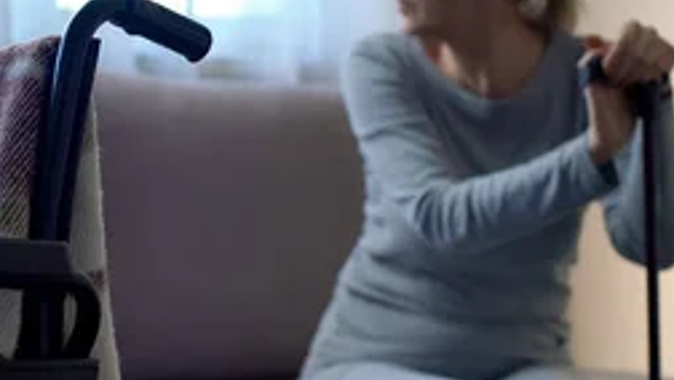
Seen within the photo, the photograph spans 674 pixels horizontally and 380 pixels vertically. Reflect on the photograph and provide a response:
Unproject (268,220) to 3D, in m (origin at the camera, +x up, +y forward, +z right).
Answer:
(-0.04, 2.67, -0.09)

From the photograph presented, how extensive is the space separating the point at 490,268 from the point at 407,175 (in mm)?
146

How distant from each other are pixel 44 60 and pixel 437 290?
3.03 ft

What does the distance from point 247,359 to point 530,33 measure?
61 centimetres

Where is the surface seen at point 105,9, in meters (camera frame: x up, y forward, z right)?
(0.13, 1.38, -0.16)

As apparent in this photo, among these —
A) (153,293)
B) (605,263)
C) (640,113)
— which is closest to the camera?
(640,113)

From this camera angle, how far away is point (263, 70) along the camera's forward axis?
10.1ft

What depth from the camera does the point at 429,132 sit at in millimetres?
2277

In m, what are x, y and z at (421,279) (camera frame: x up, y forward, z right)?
(-0.10, 2.26, 0.10)

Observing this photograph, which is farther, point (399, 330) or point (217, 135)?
point (217, 135)

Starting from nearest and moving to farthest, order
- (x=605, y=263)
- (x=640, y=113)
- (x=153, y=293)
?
(x=640, y=113), (x=153, y=293), (x=605, y=263)

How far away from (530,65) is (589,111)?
0.26 metres

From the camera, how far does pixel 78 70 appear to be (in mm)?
1382

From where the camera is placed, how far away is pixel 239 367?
2648 millimetres

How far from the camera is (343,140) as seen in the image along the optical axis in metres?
2.78

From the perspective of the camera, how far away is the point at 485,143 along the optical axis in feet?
7.67

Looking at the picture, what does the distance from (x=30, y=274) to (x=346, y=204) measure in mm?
1543

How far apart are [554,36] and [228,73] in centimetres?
80

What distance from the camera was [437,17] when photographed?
234cm

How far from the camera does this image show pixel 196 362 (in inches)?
102

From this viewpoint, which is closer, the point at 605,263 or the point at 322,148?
the point at 322,148

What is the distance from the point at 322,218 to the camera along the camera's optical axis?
2.72m

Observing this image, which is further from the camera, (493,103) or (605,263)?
(605,263)
